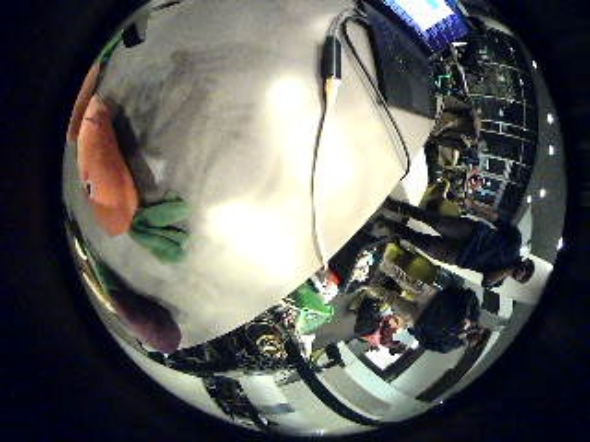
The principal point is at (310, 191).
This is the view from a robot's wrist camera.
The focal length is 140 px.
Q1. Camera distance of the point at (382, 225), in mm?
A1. 1413 mm

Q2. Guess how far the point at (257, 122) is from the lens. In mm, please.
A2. 120 mm

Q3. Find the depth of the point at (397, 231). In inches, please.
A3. 49.4 in

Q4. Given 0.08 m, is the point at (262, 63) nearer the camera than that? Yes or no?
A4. no

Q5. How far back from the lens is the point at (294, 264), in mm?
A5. 177 mm

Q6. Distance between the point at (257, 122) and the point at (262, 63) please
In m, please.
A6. 0.065 m

